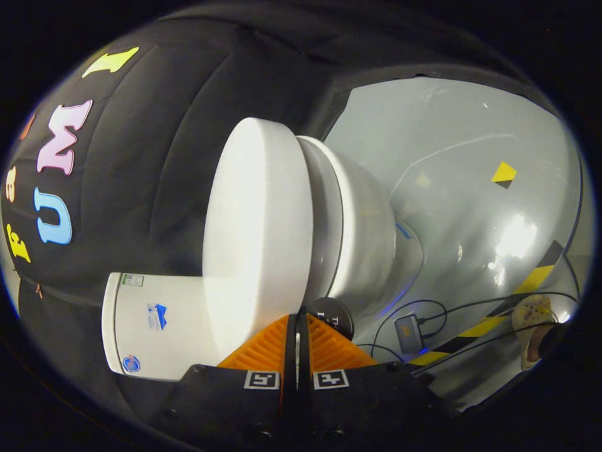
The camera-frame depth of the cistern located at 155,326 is 0.295 m.
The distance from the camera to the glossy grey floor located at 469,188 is 0.288 m.
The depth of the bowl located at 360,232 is 0.132 m.
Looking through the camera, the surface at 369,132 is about 0.532 m away.
